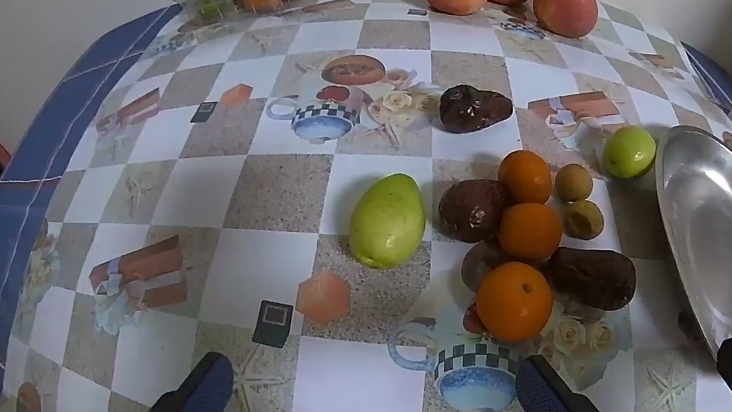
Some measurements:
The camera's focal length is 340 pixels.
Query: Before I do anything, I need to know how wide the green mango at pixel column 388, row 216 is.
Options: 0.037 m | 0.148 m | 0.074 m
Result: 0.037 m
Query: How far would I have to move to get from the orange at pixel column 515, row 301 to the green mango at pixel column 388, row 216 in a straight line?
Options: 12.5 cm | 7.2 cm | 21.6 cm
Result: 7.2 cm
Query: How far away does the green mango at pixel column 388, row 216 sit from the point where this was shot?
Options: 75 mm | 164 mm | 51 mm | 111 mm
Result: 164 mm
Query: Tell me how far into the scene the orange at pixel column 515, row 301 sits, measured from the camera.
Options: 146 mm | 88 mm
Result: 146 mm
